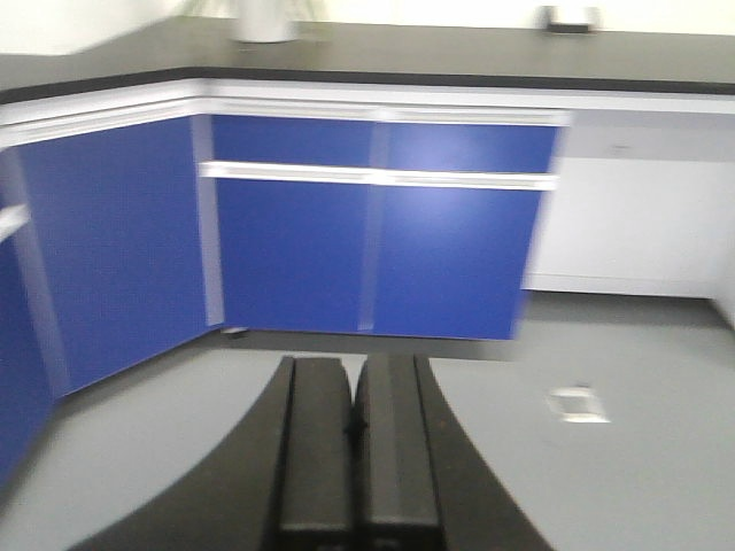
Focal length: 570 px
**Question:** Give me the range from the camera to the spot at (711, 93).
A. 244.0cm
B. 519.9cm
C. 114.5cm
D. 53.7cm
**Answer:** C

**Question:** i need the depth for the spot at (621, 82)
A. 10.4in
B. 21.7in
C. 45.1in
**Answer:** C

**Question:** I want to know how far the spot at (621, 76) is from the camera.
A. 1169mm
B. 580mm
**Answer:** A

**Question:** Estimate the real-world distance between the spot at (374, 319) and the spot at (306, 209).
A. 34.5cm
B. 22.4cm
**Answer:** A

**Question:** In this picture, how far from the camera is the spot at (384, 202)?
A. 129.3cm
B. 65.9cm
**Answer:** A

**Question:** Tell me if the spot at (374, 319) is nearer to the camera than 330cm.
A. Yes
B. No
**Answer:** A

